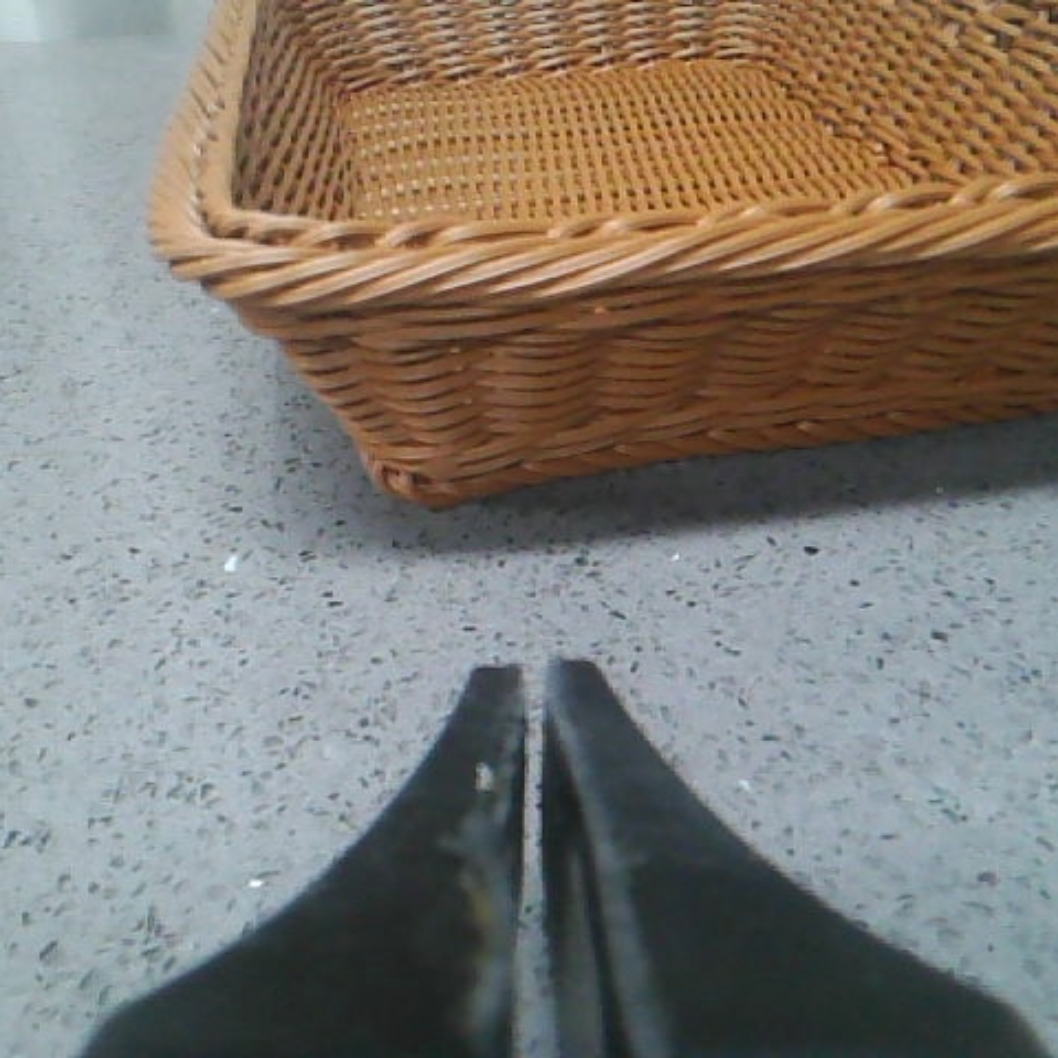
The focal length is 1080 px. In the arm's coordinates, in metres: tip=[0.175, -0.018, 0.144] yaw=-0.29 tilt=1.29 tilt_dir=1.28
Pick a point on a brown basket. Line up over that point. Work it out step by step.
Brown basket: pixel (552, 236)
Spot straight below the gripper: (516, 986)
Gap right in the image ≈ 0.004 m
Gap up in the image ≈ 0.085 m
Image right, in the arm's axes = (cos(yaw), sin(yaw)) = (cos(-0.29), sin(-0.29)) = (0.958, -0.286)
Image up, in the arm's axes = (-sin(yaw), cos(yaw)) = (0.286, 0.958)
Move = gap right × image right + gap up × image up = 0.004 × (0.958, -0.286) + 0.085 × (0.286, 0.958) = (0.028, 0.080) m
Target = tip + move = (0.175, -0.018) + (0.028, 0.080) = (0.203, 0.062) m
Length of the move = √(0.028² + 0.080²) = 0.085 m
Already lined up (within 0.02 m)? 0.085 ≥ 0.02, so no
